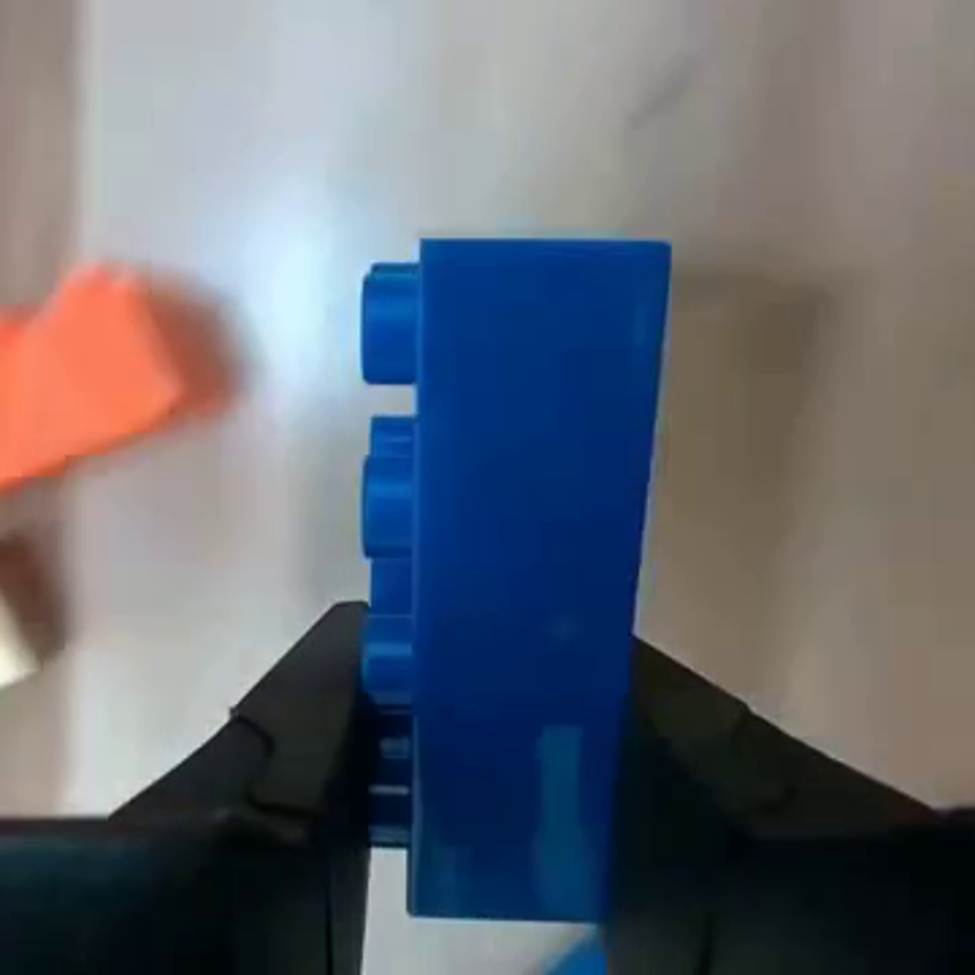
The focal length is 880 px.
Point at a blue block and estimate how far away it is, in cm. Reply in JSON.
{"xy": [515, 323], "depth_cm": 6.8}
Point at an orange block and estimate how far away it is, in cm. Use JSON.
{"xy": [58, 380], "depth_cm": 13.2}
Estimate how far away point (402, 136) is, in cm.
15.2
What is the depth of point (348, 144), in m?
0.153
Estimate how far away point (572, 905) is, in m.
0.080
